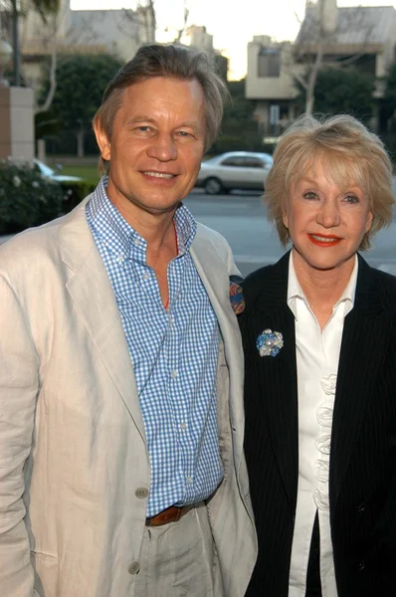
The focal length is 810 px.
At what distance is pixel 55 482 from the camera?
7.22ft

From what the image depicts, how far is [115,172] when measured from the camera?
2465 mm

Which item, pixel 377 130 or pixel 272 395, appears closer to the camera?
pixel 272 395

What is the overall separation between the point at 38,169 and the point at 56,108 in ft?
23.6

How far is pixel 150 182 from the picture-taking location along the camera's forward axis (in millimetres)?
2414

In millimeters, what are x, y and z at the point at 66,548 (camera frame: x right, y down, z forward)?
(-361, 685, 2209)

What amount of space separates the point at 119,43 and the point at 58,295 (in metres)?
54.5

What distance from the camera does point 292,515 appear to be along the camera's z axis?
8.70 feet

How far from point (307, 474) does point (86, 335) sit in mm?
946

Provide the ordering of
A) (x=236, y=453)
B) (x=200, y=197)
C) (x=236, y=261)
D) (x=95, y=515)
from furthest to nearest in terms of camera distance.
1. (x=200, y=197)
2. (x=236, y=261)
3. (x=236, y=453)
4. (x=95, y=515)

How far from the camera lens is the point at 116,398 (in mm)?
2184

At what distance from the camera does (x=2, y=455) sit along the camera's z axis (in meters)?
2.09

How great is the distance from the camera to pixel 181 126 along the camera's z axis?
2.44 m

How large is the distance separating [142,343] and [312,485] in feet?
2.62

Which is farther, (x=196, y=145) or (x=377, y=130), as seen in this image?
(x=377, y=130)

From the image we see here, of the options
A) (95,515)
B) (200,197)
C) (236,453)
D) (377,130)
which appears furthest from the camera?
(377,130)

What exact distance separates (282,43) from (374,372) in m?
44.6

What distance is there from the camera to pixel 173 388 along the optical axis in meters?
2.37

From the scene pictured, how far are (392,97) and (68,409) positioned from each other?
45.0 m

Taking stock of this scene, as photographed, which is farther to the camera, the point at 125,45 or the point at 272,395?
the point at 125,45

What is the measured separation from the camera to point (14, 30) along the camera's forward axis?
1747 centimetres

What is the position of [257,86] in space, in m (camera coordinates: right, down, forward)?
(3.59, -12.87, 48.88)

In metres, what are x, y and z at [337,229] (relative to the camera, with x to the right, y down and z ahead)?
(0.47, -0.23, 2.72)
